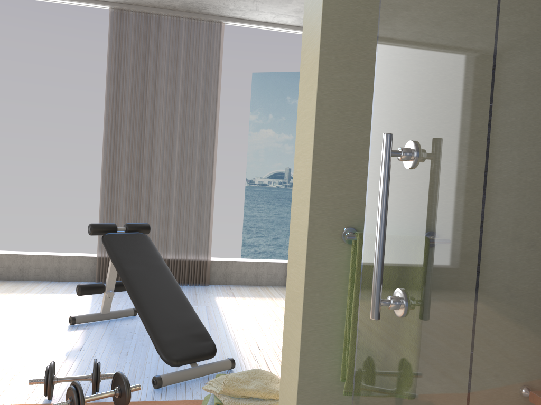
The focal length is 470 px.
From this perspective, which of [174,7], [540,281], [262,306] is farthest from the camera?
[174,7]

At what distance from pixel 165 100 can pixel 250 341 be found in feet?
8.72

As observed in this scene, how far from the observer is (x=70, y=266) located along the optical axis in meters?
4.68

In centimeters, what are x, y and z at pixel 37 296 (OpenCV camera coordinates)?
(-201, 81, 405)

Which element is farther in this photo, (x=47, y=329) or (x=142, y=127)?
(x=142, y=127)

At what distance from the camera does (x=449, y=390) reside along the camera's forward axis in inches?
24.3

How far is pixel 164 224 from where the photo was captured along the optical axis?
4780mm

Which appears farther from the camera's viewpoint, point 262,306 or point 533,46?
point 262,306

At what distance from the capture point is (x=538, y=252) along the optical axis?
48 cm

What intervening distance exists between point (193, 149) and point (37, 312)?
209 cm

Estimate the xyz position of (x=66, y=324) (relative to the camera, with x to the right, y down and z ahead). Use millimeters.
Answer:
(-1452, 872, 3341)

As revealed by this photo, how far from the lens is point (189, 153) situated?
4.78m

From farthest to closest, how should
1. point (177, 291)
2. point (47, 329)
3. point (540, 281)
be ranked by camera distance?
point (47, 329) → point (177, 291) → point (540, 281)

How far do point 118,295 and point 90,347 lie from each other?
1.39 metres

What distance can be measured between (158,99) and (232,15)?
3.70 feet

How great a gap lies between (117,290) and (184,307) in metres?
0.86

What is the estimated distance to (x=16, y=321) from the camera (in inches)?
131

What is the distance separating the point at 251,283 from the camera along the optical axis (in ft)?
16.5

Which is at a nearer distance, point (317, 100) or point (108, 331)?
point (317, 100)

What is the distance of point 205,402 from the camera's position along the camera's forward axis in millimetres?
2178

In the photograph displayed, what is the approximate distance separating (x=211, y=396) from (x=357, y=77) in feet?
5.36

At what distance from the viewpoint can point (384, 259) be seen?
827 millimetres

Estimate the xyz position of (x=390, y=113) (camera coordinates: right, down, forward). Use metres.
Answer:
(0.21, -0.16, 0.84)
